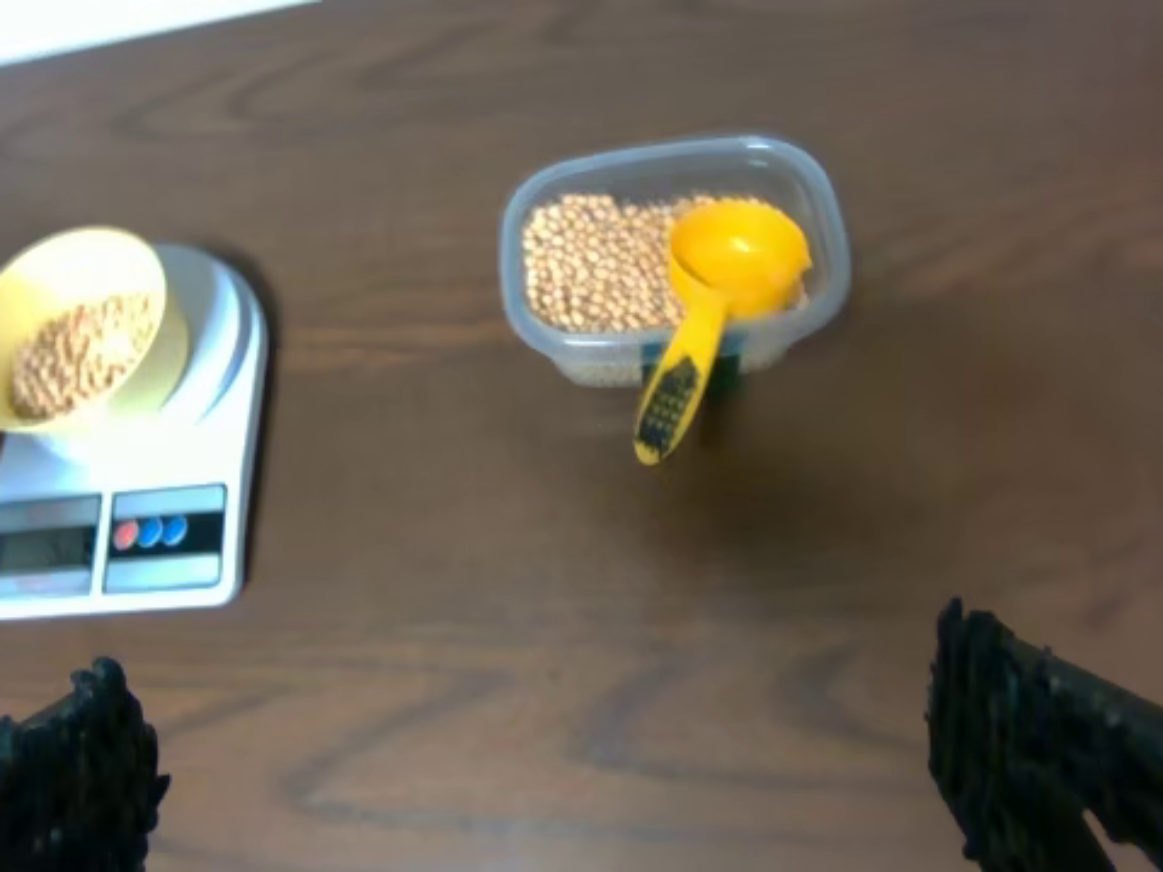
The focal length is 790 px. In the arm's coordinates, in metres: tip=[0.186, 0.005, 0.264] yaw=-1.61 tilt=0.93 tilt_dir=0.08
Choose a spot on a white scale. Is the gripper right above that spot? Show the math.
White scale: at (115, 507)
Spot straight below the gripper: (614, 812)
Error right in the picture: about -0.256 m
Error up in the picture: about 0.146 m
Picture right, in the arm's axes = (cos(yaw), sin(yaw)) = (cos(-1.61), sin(-1.61)) = (-0.039, -0.999)
Picture up, in the arm's axes = (-sin(yaw), cos(yaw)) = (0.999, -0.039)
Move = error right * picture right + error up * picture up = -0.256 * (-0.039, -0.999) + 0.146 * (0.999, -0.039) = (0.156, 0.250) m
New position = tip + move = (0.186, 0.005) + (0.156, 0.250) = (0.342, 0.255) m
Length of the move = sqrt(0.156^2 + 0.250^2) = 0.295 m
Lined up (within 0.02 m)? 0.295 >= 0.02, so no
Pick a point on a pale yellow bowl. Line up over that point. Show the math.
Pale yellow bowl: at (88, 265)
Spot straight below the gripper: (614, 812)
Error right in the picture: about -0.271 m
Error up in the picture: about 0.271 m
Picture right, in the arm's axes = (cos(yaw), sin(yaw)) = (cos(-1.61), sin(-1.61)) = (-0.039, -0.999)
Picture up, in the arm's axes = (-sin(yaw), cos(yaw)) = (0.999, -0.039)
Move = error right * picture right + error up * picture up = -0.271 * (-0.039, -0.999) + 0.271 * (0.999, -0.039) = (0.281, 0.260) m
New position = tip + move = (0.186, 0.005) + (0.281, 0.260) = (0.467, 0.265) m
Length of the move = sqrt(0.281^2 + 0.260^2) = 0.383 m
Lined up to begin with (within 0.02 m)? 0.383 >= 0.02, so no
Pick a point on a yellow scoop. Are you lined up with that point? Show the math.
Yellow scoop: at (740, 257)
Spot straight below the gripper: (614, 812)
Error right in the picture: about 0.076 m
Error up in the picture: about 0.234 m
Picture right, in the arm's axes = (cos(yaw), sin(yaw)) = (cos(-1.61), sin(-1.61)) = (-0.039, -0.999)
Picture up, in the arm's axes = (-sin(yaw), cos(yaw)) = (0.999, -0.039)
Move = error right * picture right + error up * picture up = 0.076 * (-0.039, -0.999) + 0.234 * (0.999, -0.039) = (0.231, -0.085) m
New position = tip + move = (0.186, 0.005) + (0.231, -0.085) = (0.417, -0.080) m
Length of the move = sqrt(0.231^2 + (-0.085)^2) = 0.246 m
Lined up (within 0.02 m)? 0.246 >= 0.02, so no
